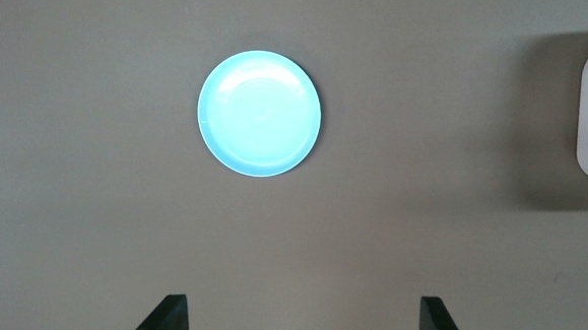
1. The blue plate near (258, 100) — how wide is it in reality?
about 18.5 centimetres
